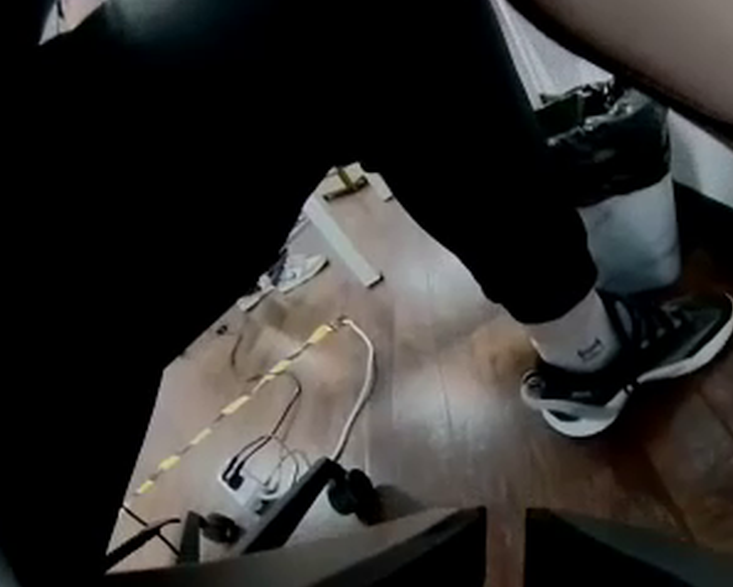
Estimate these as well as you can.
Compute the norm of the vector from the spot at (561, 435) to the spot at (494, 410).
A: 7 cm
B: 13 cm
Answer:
B
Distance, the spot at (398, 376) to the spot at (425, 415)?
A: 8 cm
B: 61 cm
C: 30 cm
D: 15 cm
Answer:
D
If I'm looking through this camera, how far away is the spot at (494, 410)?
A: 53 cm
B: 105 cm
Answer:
A
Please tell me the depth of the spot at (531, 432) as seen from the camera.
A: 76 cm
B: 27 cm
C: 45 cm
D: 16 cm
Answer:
C
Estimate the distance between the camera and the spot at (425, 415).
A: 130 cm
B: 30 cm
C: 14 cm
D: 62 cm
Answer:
D
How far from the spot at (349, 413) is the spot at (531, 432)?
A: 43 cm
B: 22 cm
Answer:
A
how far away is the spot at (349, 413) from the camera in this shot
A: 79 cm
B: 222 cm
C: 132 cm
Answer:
A
